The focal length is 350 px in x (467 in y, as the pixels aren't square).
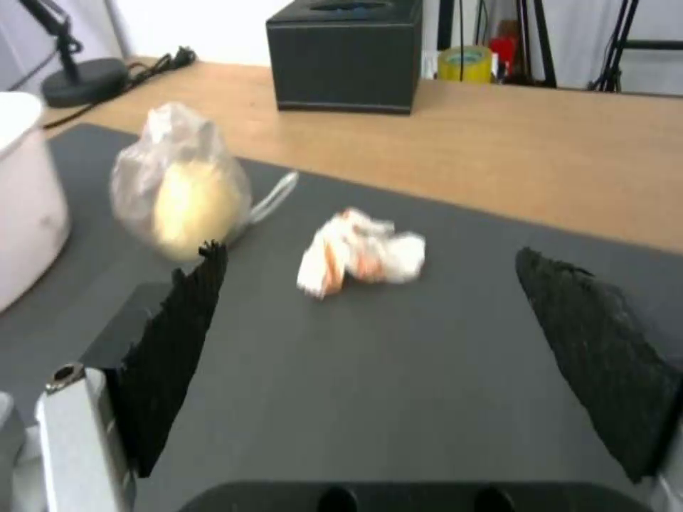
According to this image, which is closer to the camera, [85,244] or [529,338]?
[529,338]

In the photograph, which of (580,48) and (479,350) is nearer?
(479,350)

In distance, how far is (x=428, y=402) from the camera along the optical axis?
0.708 ft

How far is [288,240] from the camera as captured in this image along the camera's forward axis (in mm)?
323

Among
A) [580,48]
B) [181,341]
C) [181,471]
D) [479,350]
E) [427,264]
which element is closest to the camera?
[181,341]

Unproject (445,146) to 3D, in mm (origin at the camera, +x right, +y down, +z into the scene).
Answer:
(125, -97, 417)

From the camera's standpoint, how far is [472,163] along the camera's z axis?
1.272 feet

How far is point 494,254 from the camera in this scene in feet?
0.95

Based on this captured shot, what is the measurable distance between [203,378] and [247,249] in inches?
4.14

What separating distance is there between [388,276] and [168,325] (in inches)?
8.04

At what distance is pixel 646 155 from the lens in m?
0.38

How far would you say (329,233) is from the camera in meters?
0.29

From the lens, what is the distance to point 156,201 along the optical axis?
0.28 metres

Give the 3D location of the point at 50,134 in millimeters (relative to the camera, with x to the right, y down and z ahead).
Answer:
(-465, -141, 548)

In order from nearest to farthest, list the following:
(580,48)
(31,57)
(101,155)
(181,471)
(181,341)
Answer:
(181,341) < (181,471) < (101,155) < (31,57) < (580,48)

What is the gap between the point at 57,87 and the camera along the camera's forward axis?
0.63 metres

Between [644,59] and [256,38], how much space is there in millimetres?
2747

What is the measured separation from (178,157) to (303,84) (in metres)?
0.25

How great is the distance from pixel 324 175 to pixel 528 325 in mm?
233

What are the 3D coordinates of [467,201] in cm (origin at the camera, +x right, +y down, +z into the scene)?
(12.5, -3.9, 34.5)

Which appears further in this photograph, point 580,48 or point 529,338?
point 580,48

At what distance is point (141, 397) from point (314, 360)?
0.558ft

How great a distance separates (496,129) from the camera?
43.3 cm
